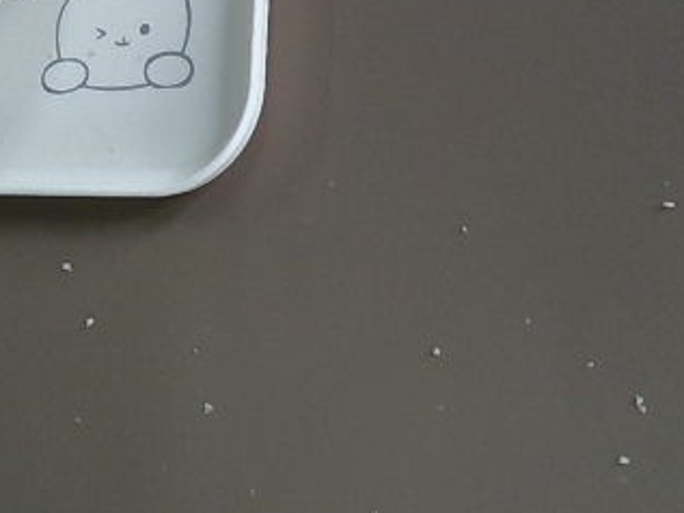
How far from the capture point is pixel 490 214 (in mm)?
278

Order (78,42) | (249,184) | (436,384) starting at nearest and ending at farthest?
(436,384) < (249,184) < (78,42)

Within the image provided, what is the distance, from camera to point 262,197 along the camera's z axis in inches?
11.96

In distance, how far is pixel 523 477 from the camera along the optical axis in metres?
0.27

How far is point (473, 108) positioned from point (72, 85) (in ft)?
0.46

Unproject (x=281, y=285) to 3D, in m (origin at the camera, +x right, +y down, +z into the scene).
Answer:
(-0.018, 0.009, 0.300)

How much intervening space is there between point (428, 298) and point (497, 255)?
0.075 ft

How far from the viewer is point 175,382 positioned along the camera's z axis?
31.3 cm

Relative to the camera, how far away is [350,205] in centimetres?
29.3

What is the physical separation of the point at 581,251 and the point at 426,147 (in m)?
0.05

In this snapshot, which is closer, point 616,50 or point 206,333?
point 616,50

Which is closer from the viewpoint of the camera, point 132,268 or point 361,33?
point 361,33

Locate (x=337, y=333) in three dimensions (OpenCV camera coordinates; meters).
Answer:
(-0.001, 0.022, 0.294)

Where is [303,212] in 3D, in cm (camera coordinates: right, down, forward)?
(-1.2, -1.3, 29.9)

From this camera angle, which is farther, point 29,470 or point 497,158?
point 29,470

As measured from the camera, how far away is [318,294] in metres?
0.30

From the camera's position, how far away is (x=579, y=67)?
27.0 cm

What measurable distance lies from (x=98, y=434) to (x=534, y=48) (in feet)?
0.59

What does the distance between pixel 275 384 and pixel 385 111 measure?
87 mm

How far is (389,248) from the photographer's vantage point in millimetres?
288

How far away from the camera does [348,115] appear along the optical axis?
0.29 m

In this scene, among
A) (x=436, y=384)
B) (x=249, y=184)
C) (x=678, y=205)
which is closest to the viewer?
(x=678, y=205)

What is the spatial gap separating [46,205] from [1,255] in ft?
0.08
